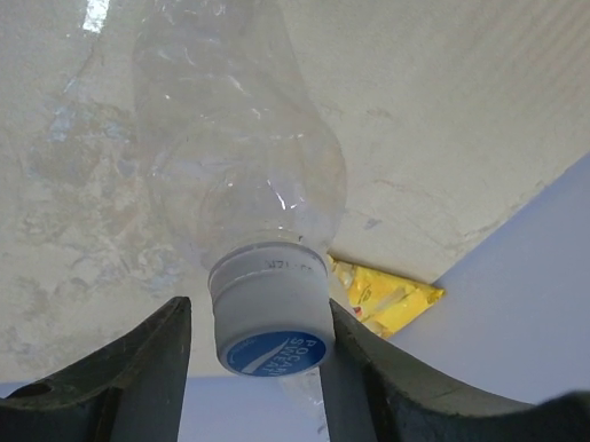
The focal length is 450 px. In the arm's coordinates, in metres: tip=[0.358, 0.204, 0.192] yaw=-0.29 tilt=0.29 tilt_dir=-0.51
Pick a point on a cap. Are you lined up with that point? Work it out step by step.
Cap: pixel (267, 287)
Spot straight below the gripper: (164, 27)
Gap right in the picture ≈ 0.000 m
Gap up in the picture ≈ 0.032 m (as if seen from straight overhead; perspective puts the point's pixel below the landing spot)
Picture right, in the arm's axes = (cos(yaw), sin(yaw)) = (cos(-0.29), sin(-0.29)) = (0.958, -0.286)
Picture up, in the arm's axes = (-sin(yaw), cos(yaw)) = (0.286, 0.958)
Move = gap right × picture right + gap up × picture up = 0.000 × (0.958, -0.286) + 0.032 × (0.286, 0.958) = (0.009, 0.031) m
New position = tip + move = (0.358, 0.204) + (0.009, 0.031) = (0.367, 0.235) m
Distance to move = √(0.009² + 0.031²) = 0.032 m
Lined up (within 0.02 m)? 0.032 ≥ 0.02, so no
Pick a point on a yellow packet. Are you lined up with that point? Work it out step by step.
Yellow packet: pixel (387, 300)
Spot straight below the gripper: (164, 27)
Gap right in the picture ≈ 0.203 m
Gap up in the picture ≈ -0.348 m
Picture right, in the arm's axes = (cos(yaw), sin(yaw)) = (cos(-0.29), sin(-0.29)) = (0.958, -0.286)
Picture up, in the arm's axes = (-sin(yaw), cos(yaw)) = (0.286, 0.958)
Move = gap right × picture right + gap up × picture up = 0.203 × (0.958, -0.286) + (-0.348) × (0.286, 0.958) = (0.095, -0.391) m
New position = tip + move = (0.358, 0.204) + (0.095, -0.391) = (0.453, -0.187) m
Distance to move = √(0.095² + (-0.391)²) = 0.402 m
Lined up (within 0.02 m)? 0.402 ≥ 0.02, so no
